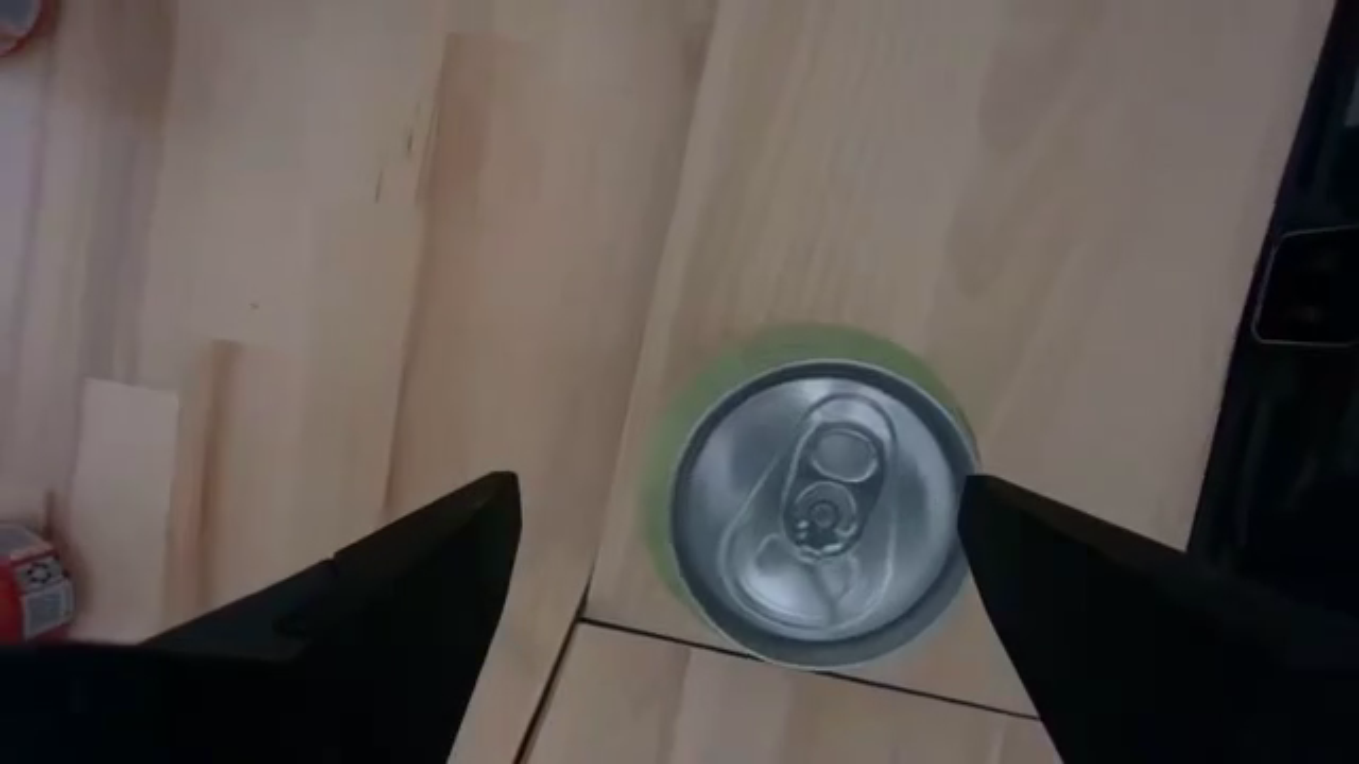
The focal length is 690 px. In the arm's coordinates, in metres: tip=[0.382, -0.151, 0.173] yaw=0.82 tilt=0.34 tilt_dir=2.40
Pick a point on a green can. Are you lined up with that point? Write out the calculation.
Green can: pixel (818, 521)
Going straight down, the gripper lands at: (744, 500)
Gap right in the picture: about 0.013 m
Gap up in the picture: about -0.003 m
Picture right, in the arm's axes = (cos(yaw), sin(yaw)) = (cos(0.82), sin(0.82)) = (0.682, 0.731)
Picture up, in the arm's axes = (-sin(yaw), cos(yaw)) = (-0.731, 0.682)
Move = gap right * picture right + gap up * picture up = 0.013 * (0.682, 0.731) + (-0.003) * (-0.731, 0.682) = (0.011, 0.007) m
Goal = tip + move = (0.382, -0.151) + (0.011, 0.007) = (0.393, -0.144) m
Length of the move = sqrt(0.011^2 + 0.007^2) = 0.013 m
Lined up (within 0.02 m)? 0.013 < 0.02, so yes
